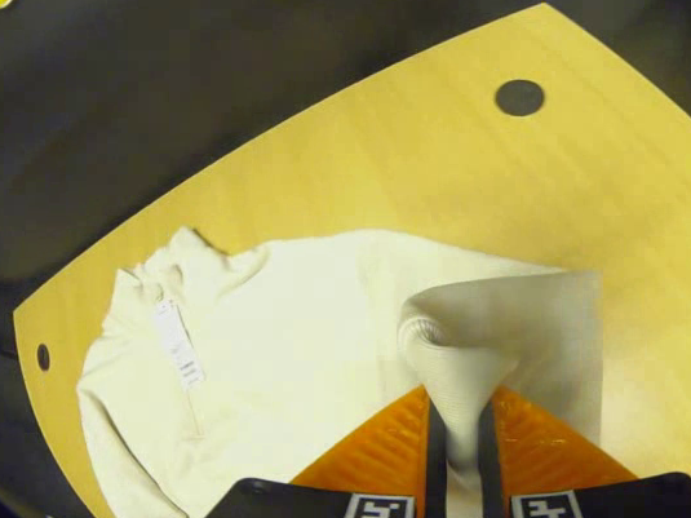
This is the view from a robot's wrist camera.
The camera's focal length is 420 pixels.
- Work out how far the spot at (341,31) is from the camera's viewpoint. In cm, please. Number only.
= 42.0
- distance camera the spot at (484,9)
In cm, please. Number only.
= 41.9
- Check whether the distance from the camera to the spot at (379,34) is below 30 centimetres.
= nope
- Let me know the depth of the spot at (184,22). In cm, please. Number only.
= 34.8
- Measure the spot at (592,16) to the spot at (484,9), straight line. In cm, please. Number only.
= 20.5
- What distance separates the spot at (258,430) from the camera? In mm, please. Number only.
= 372
